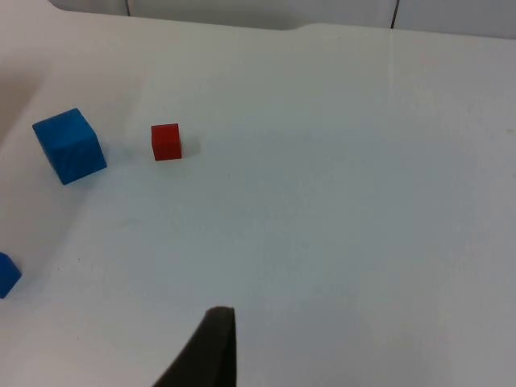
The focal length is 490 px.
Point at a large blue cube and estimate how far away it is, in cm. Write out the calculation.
Position in the image: (69, 145)
Opposite edges: (57, 115), (85, 175)
Apparent span = √((85 - 57)² + (175 - 115)²) = 66 px
Actual span ≈ 6.7 cm
Depth = focal length · actual span / apparent span = 490 · 6.7 / 66 = 49.7 cm
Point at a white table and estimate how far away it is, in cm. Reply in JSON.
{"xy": [339, 201], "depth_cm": 51.5}
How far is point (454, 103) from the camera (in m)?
0.621
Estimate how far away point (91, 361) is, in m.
0.402
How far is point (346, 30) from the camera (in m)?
0.727
